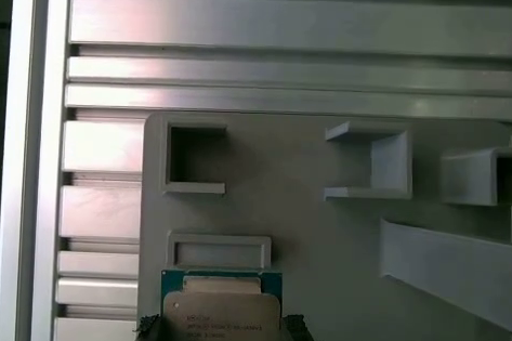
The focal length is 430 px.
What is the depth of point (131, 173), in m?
0.262
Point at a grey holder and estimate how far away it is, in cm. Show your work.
Pixel: (491, 176)
Endpoints: (491, 148), (491, 205)
Apparent size = 205 − 148 = 57 px
Physical size ≈ 2.8 cm
Distance from the camera = focal length × physical size ÷ apparent size = 430 × 2.8 ÷ 57 = 21.1 cm
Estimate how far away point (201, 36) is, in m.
0.265
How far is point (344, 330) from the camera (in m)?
0.248
